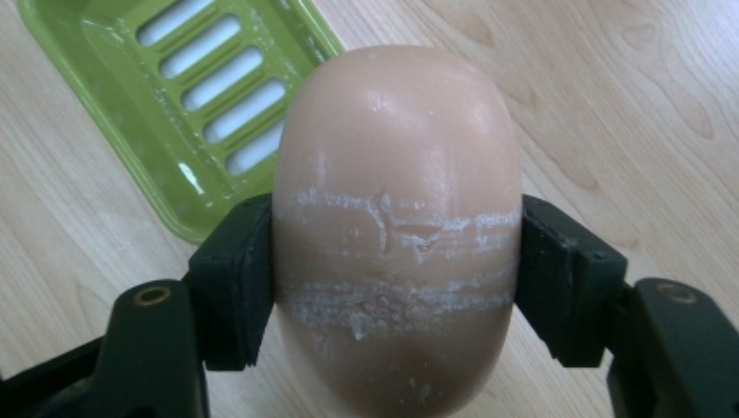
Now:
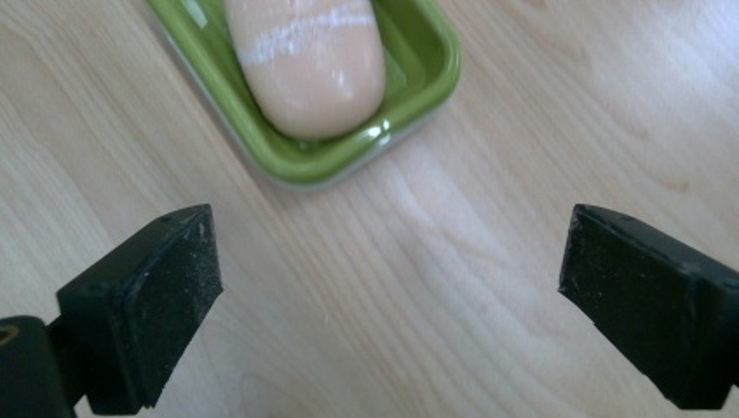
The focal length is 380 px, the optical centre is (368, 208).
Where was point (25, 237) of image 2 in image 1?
out of view
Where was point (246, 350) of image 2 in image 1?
hidden
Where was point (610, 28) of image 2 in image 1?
[560, 58]
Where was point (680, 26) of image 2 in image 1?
[640, 54]
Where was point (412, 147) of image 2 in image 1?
hidden
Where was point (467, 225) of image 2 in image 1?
hidden
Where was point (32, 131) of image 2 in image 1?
out of view
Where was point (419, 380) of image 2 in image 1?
out of view
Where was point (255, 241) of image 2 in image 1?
hidden
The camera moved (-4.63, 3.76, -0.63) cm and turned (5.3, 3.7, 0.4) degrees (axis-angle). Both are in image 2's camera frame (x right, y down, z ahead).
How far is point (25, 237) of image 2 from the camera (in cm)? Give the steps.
Same point in image 1: out of view, so can't triangulate
Depth ~ 16.5 cm
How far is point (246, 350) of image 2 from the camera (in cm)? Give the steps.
Same point in image 1: hidden, so can't triangulate
Depth ~ 16.8 cm
